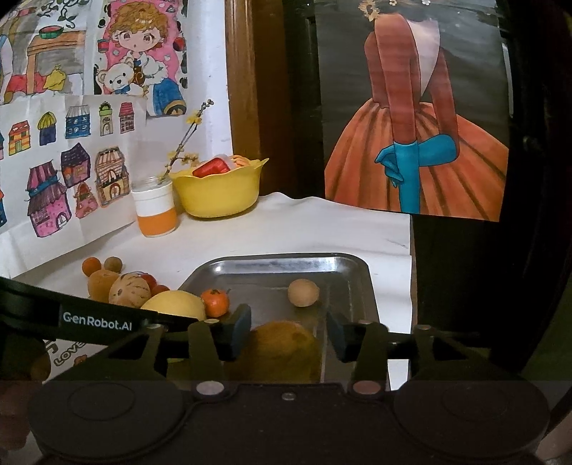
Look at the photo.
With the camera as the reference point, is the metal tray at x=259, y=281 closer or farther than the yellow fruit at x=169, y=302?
farther
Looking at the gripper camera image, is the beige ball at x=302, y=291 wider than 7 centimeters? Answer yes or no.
no
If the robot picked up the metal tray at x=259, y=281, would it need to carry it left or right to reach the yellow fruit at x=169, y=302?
left
